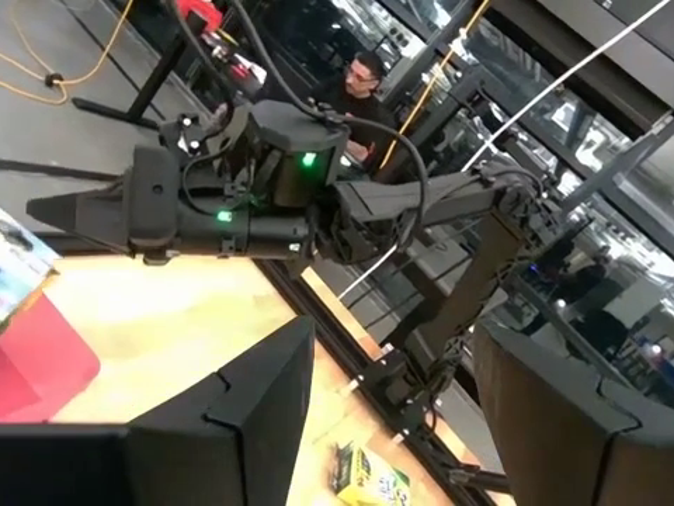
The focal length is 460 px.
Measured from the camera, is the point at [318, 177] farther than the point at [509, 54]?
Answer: no
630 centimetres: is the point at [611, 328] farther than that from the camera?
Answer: no
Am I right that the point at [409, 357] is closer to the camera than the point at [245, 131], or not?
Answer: no
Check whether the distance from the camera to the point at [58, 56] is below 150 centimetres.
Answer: no
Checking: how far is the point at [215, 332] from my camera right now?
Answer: 61.5 centimetres
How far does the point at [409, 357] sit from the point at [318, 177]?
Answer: 44.6 centimetres
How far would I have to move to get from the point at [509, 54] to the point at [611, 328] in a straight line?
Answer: 210.7 centimetres
